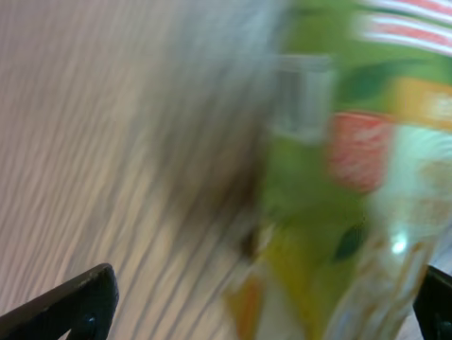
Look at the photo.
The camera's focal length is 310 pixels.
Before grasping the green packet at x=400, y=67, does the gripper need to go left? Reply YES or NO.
NO
